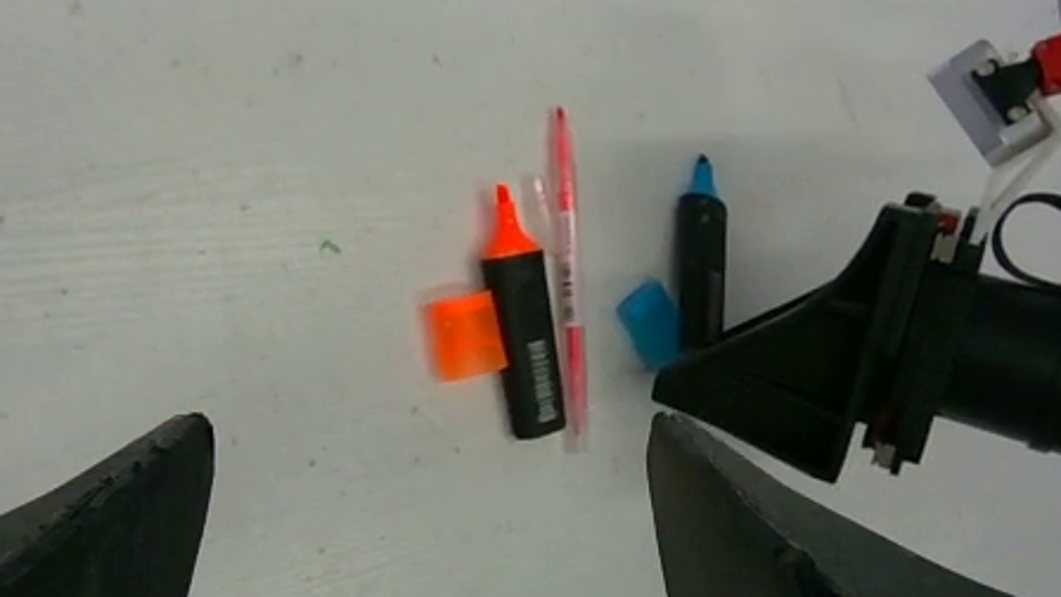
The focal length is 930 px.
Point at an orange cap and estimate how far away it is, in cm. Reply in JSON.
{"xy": [463, 335], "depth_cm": 35.2}
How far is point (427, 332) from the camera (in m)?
0.355
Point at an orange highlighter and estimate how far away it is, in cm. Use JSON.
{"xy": [529, 347], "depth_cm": 36.3}
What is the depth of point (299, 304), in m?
0.328
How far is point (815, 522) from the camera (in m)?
0.098
